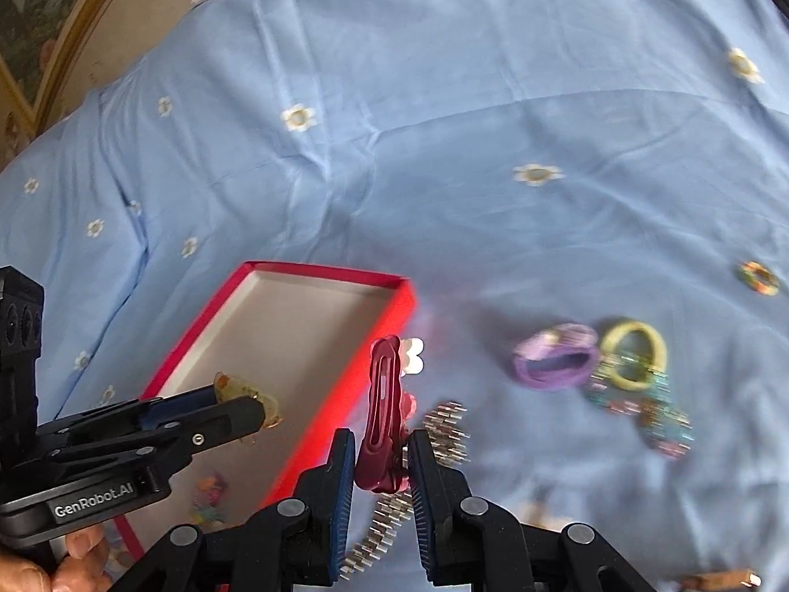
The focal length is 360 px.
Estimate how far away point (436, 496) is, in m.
0.086
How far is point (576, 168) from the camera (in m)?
0.267
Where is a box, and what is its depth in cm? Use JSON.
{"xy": [294, 330], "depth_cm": 30.2}
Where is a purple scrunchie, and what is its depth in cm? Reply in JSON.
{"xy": [564, 340], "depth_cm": 17.5}
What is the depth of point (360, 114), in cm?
39.6
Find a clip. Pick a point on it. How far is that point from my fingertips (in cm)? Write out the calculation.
Where the fingertips would meet: pixel (381, 444), depth ≈ 12.9 cm
Clip: pixel (378, 471), depth ≈ 11.6 cm
Forward = object depth - fingertip depth = 11.6 - 12.9 = -1.3 cm
Right of the fingertips ≈ -0.1 cm
Down from the fingertips ≈ 0.6 cm
Total distance = √(forward² + right² + down²) = √((-1.3)² + (-0.1)² + 0.6²) = 1.4 cm
